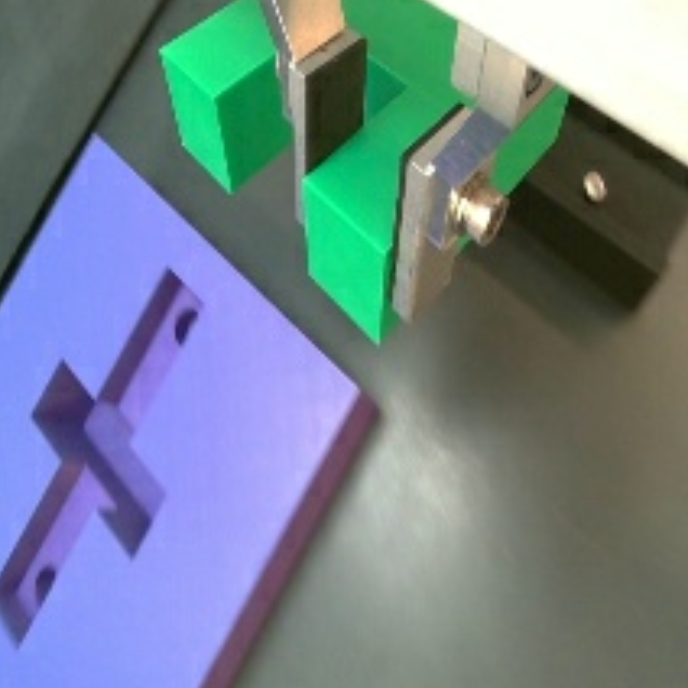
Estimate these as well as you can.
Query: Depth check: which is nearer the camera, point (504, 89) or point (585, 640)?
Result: Point (504, 89)
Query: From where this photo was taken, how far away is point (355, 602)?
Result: 0.295m
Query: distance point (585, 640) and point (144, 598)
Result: 0.234m
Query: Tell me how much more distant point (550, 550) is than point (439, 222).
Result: 0.154m
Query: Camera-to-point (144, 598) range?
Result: 0.273m
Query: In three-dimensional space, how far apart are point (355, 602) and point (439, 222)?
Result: 0.222m
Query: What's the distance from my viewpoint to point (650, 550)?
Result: 0.261m
